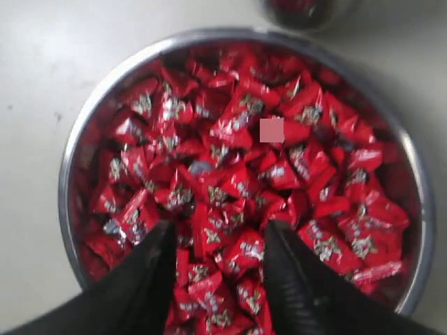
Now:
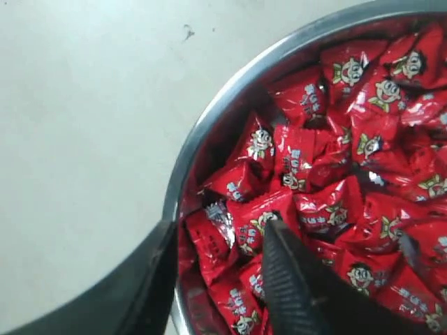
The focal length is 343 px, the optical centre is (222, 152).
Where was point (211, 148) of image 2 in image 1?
[85, 184]
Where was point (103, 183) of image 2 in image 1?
[46, 241]
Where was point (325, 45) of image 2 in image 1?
[114, 91]
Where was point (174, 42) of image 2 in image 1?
[52, 125]
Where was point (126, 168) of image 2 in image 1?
[56, 223]
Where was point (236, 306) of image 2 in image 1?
hidden
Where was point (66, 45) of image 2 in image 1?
out of view
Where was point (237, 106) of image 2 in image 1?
[86, 150]
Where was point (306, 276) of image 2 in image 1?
on the gripper
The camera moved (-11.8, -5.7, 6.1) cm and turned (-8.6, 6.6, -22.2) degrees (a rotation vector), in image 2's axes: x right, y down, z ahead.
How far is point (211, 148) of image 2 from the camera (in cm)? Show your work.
Same point in image 1: (85, 184)
Lens distortion: small
With the camera's turn undone = (85, 184) rotated by (8.6, -6.6, 22.2) degrees = (44, 68)
Disparity in x = 44 - 211 = -167 px
Pixels from centre = 44 - 222 = -178 px
Depth = (focal length * move right - pixels from centre * move ahead) / disparity = (343 * (-11.8) - (-178) * 6.1) / (-167) = (-4047.4 - (-1085.8)) / (-167) = -2961.6 / (-167) = 17.7 cm
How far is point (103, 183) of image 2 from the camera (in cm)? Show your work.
Same point in image 1: (46, 241)
Lens distortion: small
With the camera's turn undone = (46, 241) rotated by (8.6, -6.6, 22.2) degrees = (-16, 109)
Disparity in x = -16 - 103 = -119 px
Pixels from centre = -16 - 222 = -238 px
Depth = (focal length * move right - pixels from centre * move ahead) / disparity = (343 * (-11.8) - (-238) * 6.1) / (-119) = (-4047.4 - (-1451.8)) / (-119) = -2595.6 / (-119) = 21.8 cm
